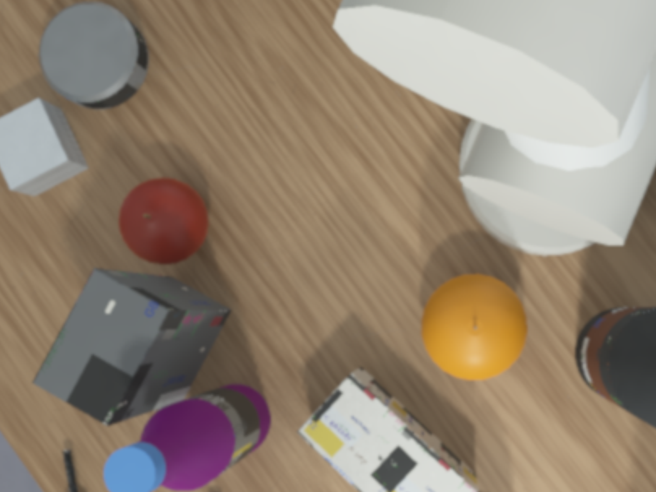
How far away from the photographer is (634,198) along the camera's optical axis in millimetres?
481

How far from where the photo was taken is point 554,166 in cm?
46.3

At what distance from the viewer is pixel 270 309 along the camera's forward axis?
70.9 centimetres

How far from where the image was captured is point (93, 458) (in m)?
0.722

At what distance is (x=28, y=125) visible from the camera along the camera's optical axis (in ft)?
2.330

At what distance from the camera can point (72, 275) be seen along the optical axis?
2.417ft

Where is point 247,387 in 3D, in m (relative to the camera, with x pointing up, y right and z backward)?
(-0.118, -0.066, -0.700)

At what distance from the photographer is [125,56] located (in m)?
0.707

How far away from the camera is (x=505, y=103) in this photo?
0.305m

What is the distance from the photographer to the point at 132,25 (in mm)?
719
